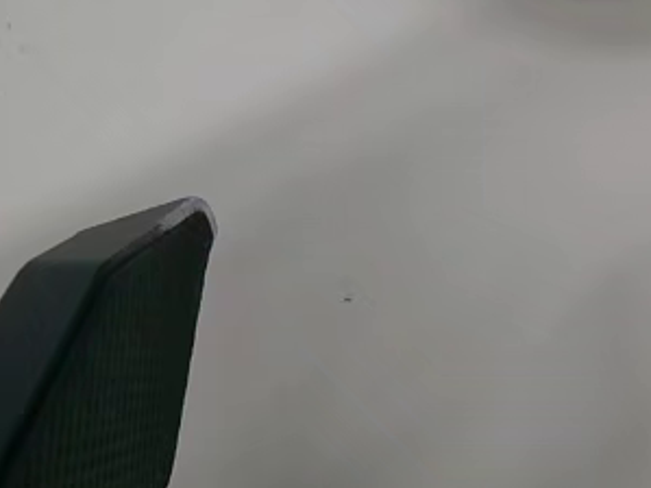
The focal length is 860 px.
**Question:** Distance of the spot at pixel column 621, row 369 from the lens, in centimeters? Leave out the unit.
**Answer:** 13.0

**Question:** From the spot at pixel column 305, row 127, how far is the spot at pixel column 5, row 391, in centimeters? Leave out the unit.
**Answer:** 8.8

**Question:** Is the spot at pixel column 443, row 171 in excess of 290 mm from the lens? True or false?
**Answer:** false

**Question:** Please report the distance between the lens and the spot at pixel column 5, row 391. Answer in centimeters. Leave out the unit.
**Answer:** 6.4

